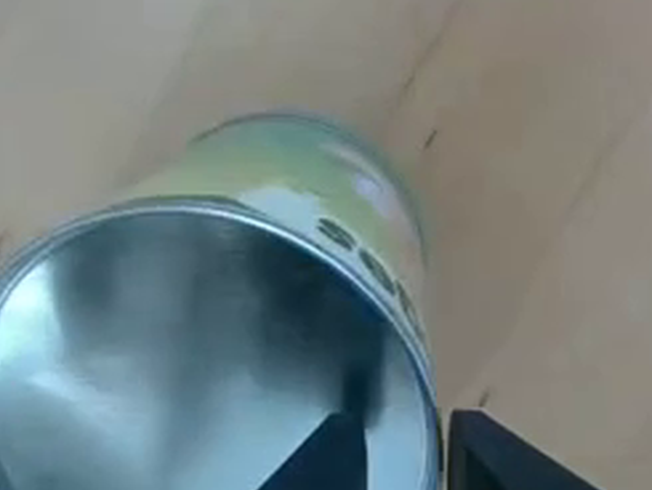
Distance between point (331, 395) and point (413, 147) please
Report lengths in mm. The vector from point (331, 395) to point (413, 147) has a length of 93 mm.
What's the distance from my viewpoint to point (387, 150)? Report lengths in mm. Measured from the camera, point (387, 150) is 200 mm away.
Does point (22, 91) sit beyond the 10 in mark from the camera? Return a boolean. false
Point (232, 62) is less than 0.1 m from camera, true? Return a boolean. false
